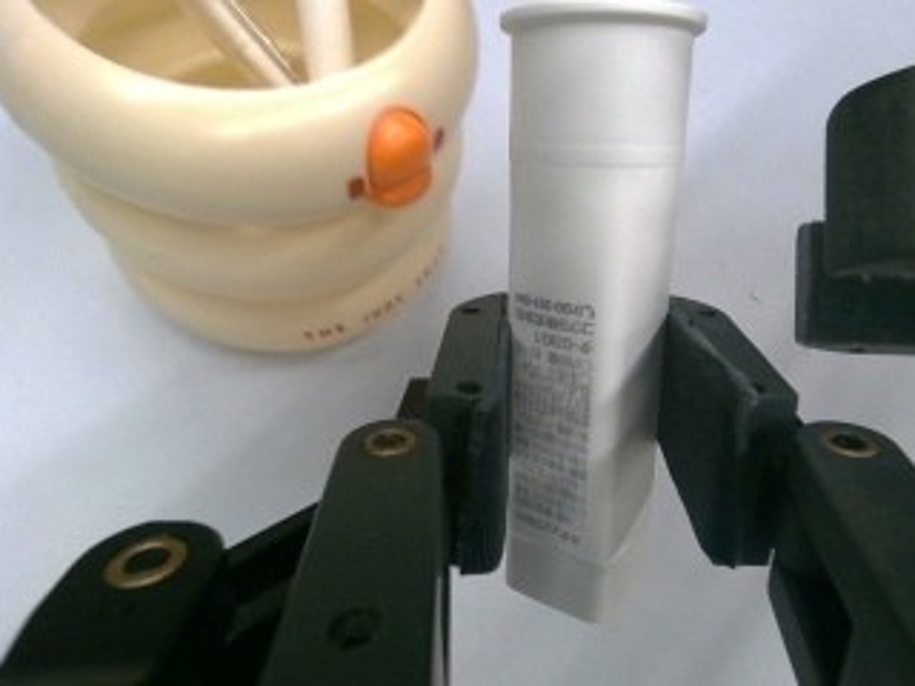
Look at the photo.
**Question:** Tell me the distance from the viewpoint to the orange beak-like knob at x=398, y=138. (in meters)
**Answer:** 0.125

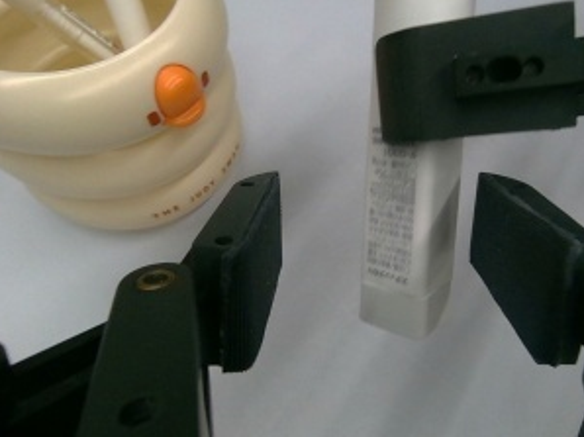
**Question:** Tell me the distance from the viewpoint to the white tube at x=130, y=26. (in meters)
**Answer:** 0.161

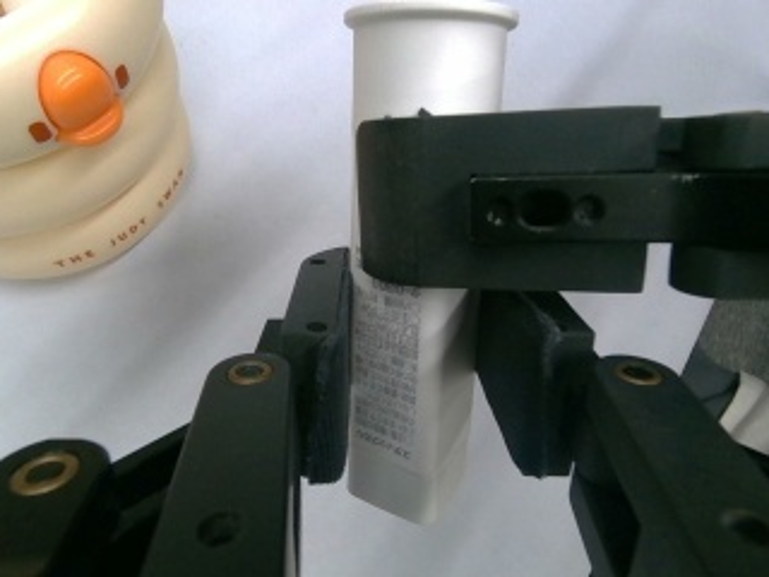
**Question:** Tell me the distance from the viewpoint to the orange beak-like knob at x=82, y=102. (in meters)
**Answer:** 0.113

